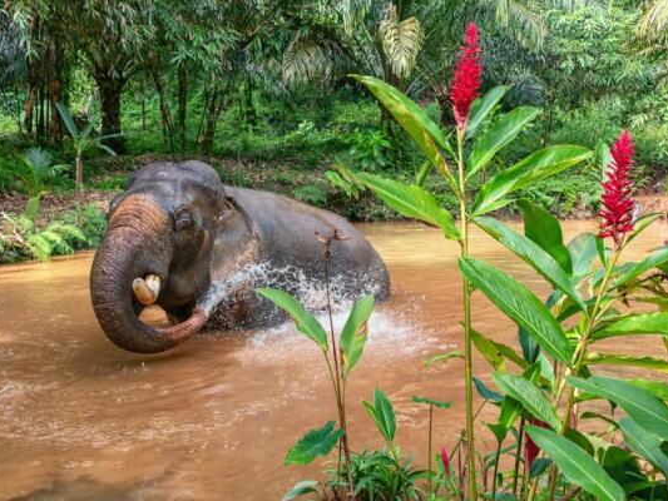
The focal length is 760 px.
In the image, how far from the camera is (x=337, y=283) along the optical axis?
6.74 metres

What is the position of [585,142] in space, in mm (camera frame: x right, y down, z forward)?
(7740, -3333, 23519)

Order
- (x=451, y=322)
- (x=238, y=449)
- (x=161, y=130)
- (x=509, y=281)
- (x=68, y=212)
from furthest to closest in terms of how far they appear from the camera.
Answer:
(x=161, y=130) > (x=68, y=212) > (x=451, y=322) > (x=238, y=449) > (x=509, y=281)

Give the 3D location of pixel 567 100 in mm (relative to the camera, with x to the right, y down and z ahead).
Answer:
(6936, -4459, 22764)

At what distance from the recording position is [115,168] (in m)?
17.7

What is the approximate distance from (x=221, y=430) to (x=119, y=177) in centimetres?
1388

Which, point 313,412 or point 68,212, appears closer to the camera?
point 313,412

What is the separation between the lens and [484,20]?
18.6 m

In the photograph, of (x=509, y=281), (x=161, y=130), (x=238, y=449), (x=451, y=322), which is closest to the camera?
(x=509, y=281)

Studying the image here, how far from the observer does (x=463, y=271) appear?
54.2 inches

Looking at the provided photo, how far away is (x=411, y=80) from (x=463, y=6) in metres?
2.75

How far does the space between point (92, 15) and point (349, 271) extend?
26.8ft

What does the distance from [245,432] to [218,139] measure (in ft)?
63.6

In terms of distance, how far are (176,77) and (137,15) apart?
19.7 feet

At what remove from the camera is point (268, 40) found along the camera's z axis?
1828 cm

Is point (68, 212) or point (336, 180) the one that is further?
point (68, 212)

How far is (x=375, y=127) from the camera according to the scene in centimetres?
2432

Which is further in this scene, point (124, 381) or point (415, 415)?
point (124, 381)

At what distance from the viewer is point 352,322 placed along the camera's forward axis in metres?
2.18

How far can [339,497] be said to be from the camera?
2.51 meters

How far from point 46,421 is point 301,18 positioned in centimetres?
1632

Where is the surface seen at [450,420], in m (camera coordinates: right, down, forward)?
(0.56, 0.81, 3.65)

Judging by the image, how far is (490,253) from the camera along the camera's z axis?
428 inches
